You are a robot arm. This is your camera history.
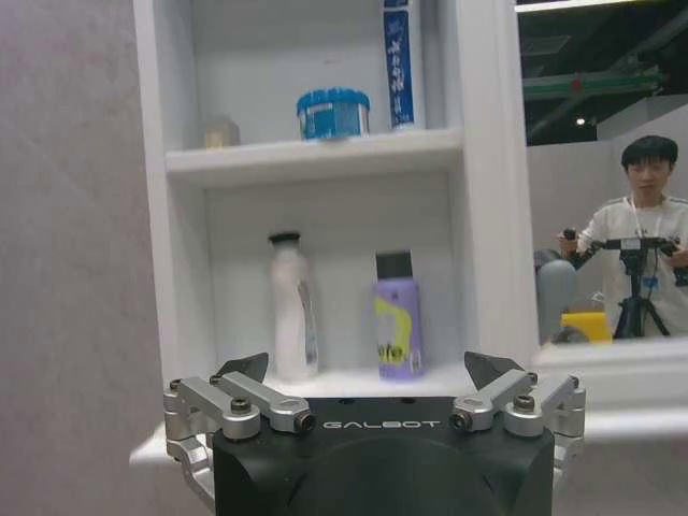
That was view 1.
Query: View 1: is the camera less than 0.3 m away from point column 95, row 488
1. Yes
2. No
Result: 2
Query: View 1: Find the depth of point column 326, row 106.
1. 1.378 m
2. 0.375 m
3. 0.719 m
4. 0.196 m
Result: 2
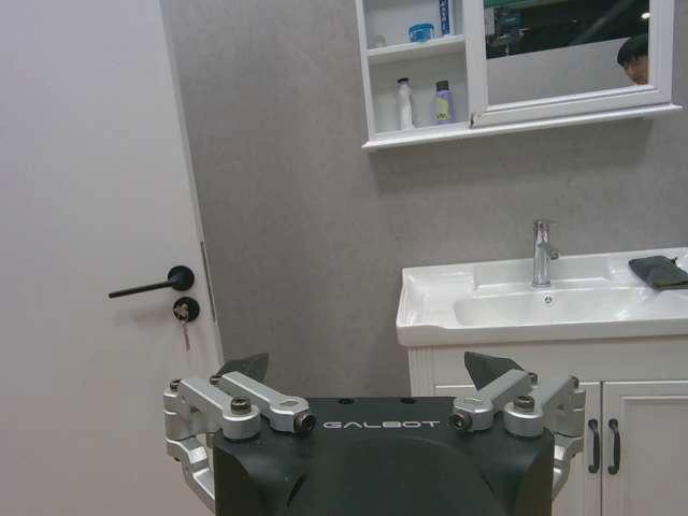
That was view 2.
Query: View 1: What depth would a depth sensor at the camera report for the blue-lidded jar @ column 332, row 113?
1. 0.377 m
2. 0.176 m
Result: 1
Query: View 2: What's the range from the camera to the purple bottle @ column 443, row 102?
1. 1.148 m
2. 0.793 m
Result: 1
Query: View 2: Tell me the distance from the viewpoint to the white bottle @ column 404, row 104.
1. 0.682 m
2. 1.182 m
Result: 2
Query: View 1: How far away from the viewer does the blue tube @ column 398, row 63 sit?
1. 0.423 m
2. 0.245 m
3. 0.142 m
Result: 1
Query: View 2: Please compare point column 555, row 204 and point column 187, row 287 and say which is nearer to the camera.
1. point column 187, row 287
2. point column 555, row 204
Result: 1
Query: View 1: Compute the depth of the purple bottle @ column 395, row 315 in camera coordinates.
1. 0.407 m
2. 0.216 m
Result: 1
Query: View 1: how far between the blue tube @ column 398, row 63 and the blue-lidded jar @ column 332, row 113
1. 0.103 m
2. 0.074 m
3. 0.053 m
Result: 1
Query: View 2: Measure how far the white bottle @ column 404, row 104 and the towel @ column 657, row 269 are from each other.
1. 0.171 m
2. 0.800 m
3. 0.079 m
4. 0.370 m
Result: 2
